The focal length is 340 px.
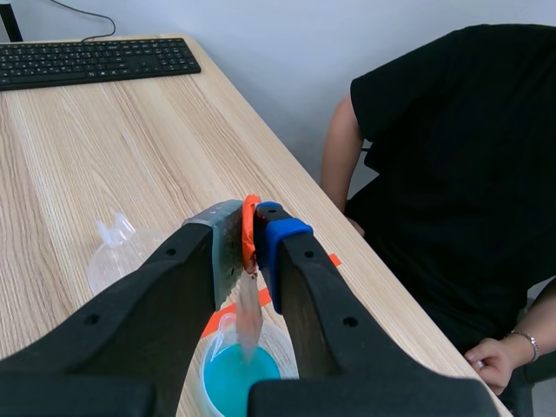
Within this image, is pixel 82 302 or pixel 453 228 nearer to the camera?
pixel 82 302

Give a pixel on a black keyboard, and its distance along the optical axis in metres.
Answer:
(91, 61), 0.634 metres

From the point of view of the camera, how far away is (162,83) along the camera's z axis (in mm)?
667

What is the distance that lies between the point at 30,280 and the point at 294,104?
0.699m

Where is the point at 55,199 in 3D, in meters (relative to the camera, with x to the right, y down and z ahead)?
(-0.311, -0.010, 0.458)

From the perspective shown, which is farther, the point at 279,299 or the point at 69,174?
the point at 69,174

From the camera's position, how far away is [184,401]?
352 mm

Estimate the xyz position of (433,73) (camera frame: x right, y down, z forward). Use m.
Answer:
(0.258, -0.230, 0.580)

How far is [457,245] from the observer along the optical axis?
612 millimetres

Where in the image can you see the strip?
(249, 323)

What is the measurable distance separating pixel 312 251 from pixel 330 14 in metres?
0.773

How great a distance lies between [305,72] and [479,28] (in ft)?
1.272

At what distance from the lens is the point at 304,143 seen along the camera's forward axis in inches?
38.82

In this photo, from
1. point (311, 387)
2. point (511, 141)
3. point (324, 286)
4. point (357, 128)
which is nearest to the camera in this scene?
point (311, 387)

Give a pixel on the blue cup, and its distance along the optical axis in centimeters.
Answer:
[232,378], 35.7 centimeters

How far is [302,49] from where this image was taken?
2.590 ft

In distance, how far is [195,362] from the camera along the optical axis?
0.376m

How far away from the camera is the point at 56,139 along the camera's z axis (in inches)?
20.47

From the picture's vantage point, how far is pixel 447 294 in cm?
64.4

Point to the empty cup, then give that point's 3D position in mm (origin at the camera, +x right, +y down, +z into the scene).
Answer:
(122, 256), at (-174, 54, 368)

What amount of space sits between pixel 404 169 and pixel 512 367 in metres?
0.402
